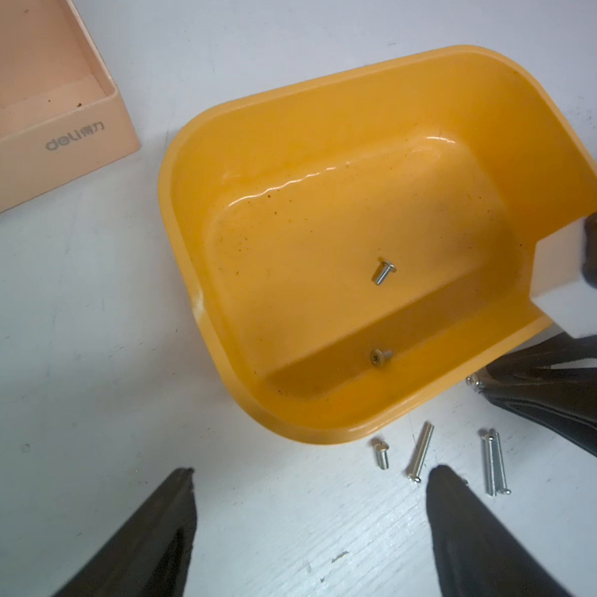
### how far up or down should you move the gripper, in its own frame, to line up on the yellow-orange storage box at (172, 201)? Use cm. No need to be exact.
5 centimetres up

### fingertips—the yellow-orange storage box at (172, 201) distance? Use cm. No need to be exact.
approximately 13 centimetres

